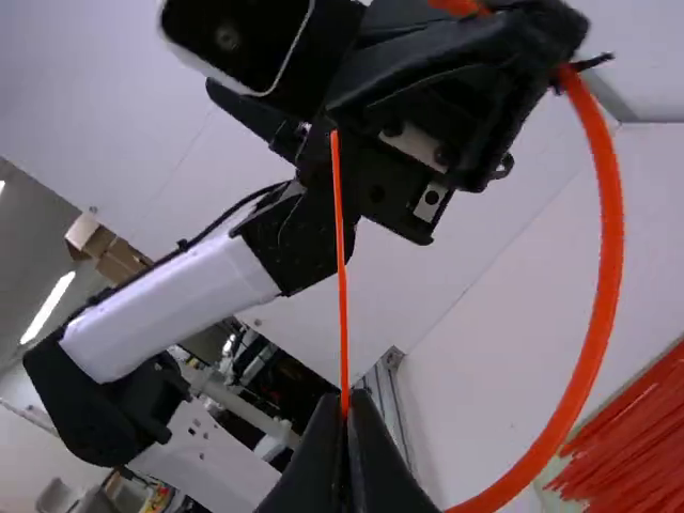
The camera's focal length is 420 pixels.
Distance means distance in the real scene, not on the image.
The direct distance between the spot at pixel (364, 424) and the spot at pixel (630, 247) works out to 63.8 cm.
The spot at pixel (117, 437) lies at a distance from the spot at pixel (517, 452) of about 44.9 cm.
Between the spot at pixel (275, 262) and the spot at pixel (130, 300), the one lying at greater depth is the spot at pixel (130, 300).
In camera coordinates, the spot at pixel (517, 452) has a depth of 51.7 cm.
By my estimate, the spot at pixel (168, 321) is 30.3 cm from the camera.
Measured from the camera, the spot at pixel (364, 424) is 7.4 cm away.
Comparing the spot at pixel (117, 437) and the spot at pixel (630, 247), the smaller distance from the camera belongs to the spot at pixel (117, 437).
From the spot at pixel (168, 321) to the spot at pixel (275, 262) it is 10.4 cm.
